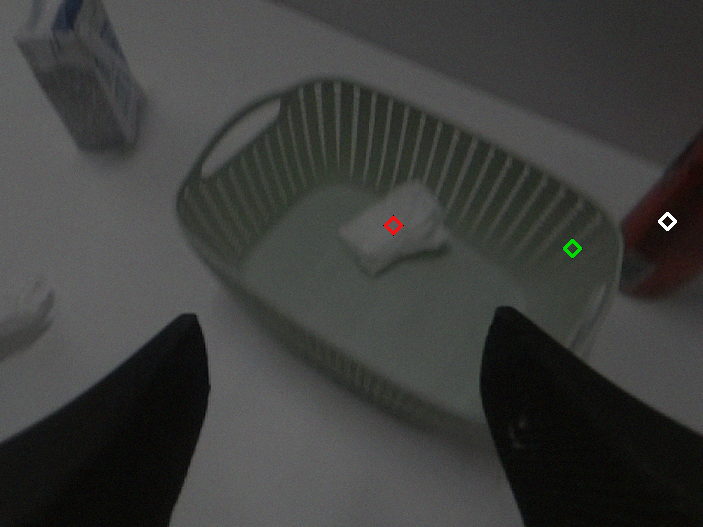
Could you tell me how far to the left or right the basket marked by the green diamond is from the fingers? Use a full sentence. The arm's lateral step to align the jaws with the basket marked by the green diamond is 12.3cm right.
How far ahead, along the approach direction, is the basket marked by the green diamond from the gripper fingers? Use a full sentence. Looking down the gripper's axis, the fingertips are behind the basket marked by the green diamond by 16.0cm.
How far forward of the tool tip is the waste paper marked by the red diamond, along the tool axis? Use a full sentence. For the fingertips to be even with the waste paper marked by the red diamond, the arm must advance 20.7cm.
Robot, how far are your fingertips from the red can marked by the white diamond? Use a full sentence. Distance from the claw tips to the red can marked by the white diamond is estimated at 24.5cm.
